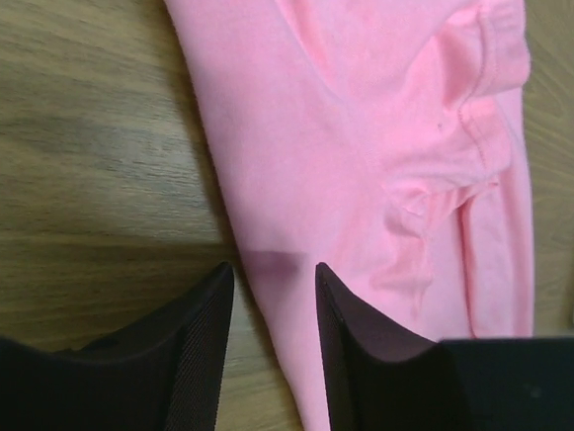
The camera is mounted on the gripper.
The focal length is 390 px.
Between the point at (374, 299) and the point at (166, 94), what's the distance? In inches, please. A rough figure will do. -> 6 inches
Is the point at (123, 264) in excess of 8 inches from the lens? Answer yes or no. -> No
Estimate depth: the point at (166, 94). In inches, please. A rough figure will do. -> 5 inches
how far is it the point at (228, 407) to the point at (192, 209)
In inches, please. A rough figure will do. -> 4 inches
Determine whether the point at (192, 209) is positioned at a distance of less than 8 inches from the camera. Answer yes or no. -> Yes
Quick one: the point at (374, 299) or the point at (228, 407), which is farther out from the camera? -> The point at (374, 299)
